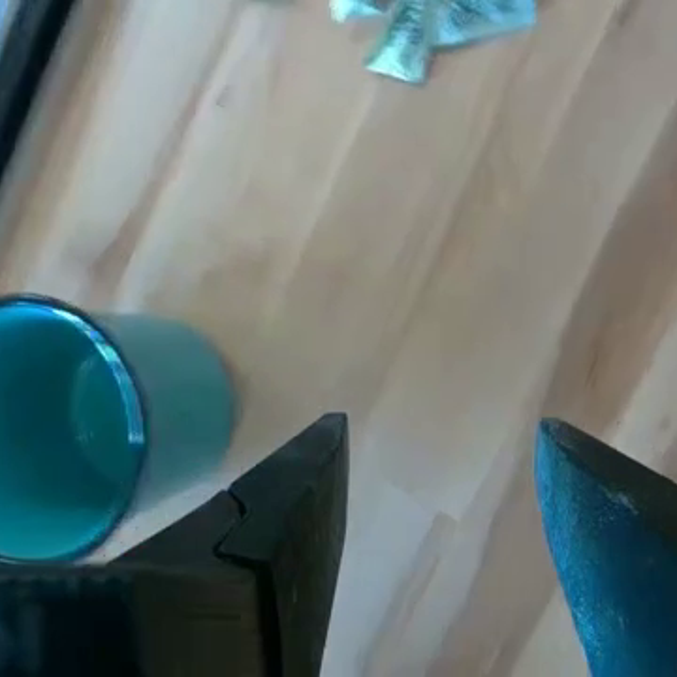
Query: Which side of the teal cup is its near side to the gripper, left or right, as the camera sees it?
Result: Right
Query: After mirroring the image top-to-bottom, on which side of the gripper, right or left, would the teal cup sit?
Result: Left
